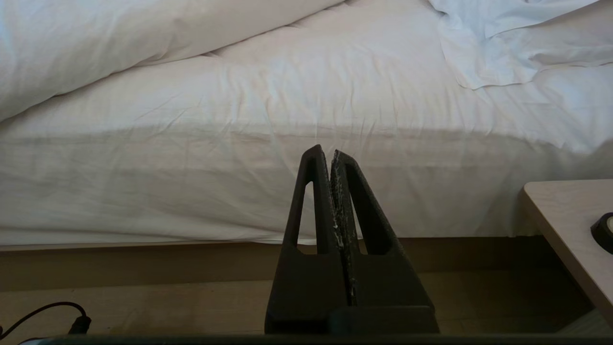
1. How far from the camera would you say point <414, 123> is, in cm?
around 41.7 cm
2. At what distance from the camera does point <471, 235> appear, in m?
around 0.555 m
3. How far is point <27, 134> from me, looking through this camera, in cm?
around 40.8 cm
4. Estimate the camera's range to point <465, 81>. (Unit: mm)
around 450 mm
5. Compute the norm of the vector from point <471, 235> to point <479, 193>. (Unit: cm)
around 11.7 cm
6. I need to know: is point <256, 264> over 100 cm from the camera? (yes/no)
no
